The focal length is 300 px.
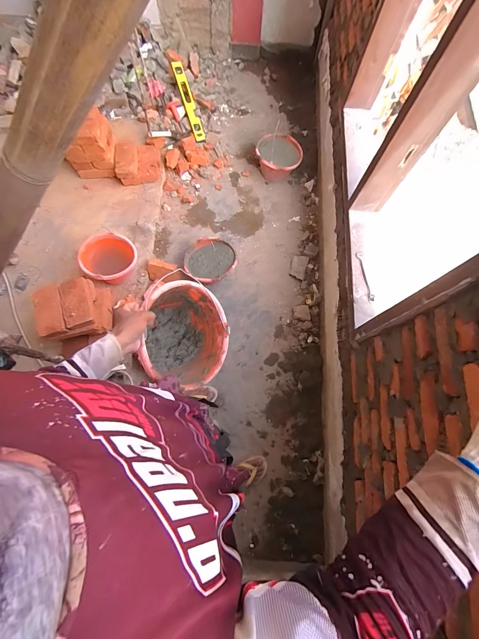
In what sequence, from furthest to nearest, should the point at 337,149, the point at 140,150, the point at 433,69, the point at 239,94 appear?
the point at 239,94, the point at 140,150, the point at 337,149, the point at 433,69

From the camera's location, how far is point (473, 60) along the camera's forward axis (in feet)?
2.240

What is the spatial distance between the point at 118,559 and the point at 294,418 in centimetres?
136.3

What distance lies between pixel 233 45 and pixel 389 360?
250.5 centimetres

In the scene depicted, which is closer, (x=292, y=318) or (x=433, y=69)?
(x=433, y=69)

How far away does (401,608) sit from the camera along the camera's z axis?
0.890 ft

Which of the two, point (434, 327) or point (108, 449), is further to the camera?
point (434, 327)

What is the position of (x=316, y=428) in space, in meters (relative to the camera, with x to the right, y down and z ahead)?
(0.371, 0.524, 1.423)

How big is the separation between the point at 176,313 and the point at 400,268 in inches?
44.82

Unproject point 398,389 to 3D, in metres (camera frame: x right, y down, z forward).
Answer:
(0.427, 0.186, 0.794)

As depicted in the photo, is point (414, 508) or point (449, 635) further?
point (449, 635)

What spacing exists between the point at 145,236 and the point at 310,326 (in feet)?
3.396

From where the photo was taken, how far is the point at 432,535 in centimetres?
28.8

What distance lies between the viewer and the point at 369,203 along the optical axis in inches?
46.36

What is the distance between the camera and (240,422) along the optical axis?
1.439 m

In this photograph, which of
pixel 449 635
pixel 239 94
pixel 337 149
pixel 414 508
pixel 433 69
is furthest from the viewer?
pixel 239 94

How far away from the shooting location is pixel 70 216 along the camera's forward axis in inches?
67.32

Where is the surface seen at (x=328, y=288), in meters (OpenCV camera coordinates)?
(0.477, -0.169, 1.589)

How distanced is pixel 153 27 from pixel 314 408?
2717 millimetres

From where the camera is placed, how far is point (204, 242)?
1.533 metres

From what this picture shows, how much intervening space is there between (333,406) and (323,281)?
67.7 cm

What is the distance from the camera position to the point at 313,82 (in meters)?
2.085

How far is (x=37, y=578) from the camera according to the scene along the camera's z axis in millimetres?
125
